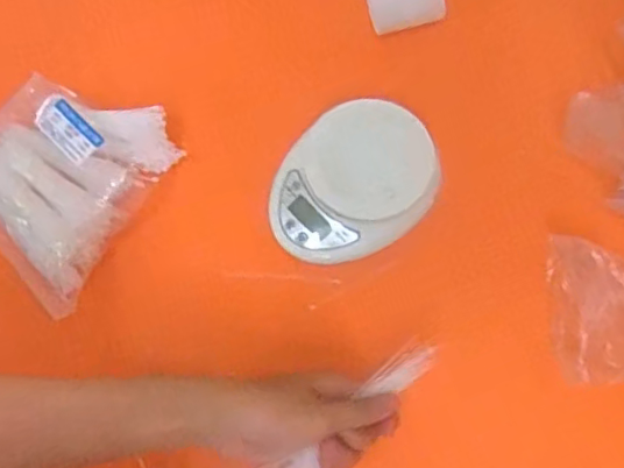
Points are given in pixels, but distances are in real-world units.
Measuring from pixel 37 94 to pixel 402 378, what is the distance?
36.2 centimetres

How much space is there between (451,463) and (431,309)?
121 millimetres

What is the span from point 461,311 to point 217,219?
9.84 inches

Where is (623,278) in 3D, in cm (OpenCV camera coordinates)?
(24.0, 3.5, 50.6)

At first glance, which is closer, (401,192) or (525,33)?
(401,192)

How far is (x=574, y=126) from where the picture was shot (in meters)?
0.51

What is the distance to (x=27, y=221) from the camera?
1.763 feet

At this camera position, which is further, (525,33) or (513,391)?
(525,33)

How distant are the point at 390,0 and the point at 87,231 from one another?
1.088ft

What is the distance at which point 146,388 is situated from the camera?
0.41 m

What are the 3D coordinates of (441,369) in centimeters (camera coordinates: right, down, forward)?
(10.5, 10.9, 53.2)

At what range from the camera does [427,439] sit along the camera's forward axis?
1.709 feet

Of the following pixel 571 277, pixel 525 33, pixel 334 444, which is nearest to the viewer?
pixel 334 444

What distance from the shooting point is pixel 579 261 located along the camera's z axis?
51.6 centimetres

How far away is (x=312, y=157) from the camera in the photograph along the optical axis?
554mm

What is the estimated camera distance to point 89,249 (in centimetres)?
53.4

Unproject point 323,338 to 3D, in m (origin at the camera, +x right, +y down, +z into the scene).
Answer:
(0.009, 0.085, 0.543)

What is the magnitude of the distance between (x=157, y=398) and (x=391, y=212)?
0.783 ft

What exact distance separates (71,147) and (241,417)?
10.15 inches

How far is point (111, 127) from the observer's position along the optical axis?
56.6 centimetres

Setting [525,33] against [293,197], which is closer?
[293,197]

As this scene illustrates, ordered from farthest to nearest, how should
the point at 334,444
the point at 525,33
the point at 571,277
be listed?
1. the point at 525,33
2. the point at 571,277
3. the point at 334,444

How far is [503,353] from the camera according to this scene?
0.53 m
